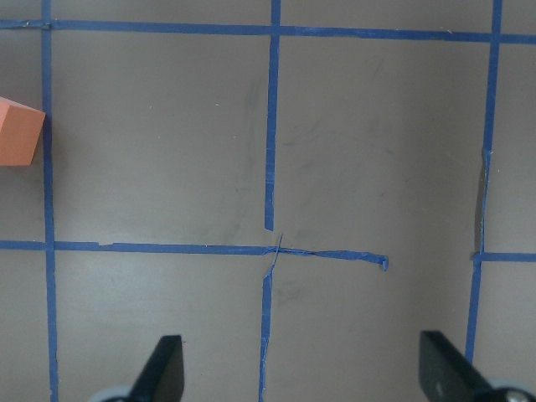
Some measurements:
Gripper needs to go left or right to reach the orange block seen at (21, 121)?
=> left
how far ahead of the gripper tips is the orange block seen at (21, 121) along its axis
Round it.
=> 0.23 m
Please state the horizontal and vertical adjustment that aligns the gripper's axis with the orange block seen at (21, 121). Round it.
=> 0.26 m left and 0.11 m up
